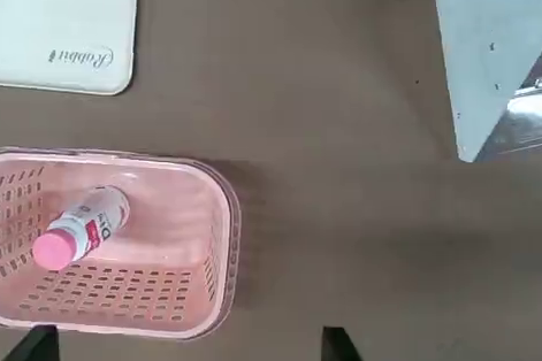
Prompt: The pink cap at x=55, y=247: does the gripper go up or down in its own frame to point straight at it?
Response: down

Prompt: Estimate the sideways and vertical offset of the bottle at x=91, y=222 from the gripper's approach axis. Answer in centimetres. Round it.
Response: 13 left, then 3 down

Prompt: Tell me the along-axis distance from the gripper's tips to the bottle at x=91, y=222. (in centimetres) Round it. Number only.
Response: 33

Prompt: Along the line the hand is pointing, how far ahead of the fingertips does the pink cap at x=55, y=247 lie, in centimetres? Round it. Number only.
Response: 27

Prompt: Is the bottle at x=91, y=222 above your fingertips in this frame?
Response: yes

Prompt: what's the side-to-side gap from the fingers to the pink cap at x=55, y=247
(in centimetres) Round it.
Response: 15 left

